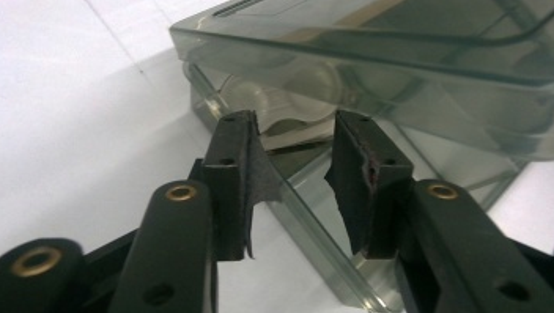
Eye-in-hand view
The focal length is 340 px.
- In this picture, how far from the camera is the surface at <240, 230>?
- 8.5 cm from the camera.
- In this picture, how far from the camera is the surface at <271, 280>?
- 15.4 cm from the camera.
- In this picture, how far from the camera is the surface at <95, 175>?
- 15.1 cm from the camera.
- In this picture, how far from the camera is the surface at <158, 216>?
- 6.8 cm from the camera.
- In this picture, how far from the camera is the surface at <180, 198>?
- 7.4 cm from the camera.
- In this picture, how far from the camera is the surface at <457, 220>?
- 6.7 cm from the camera.
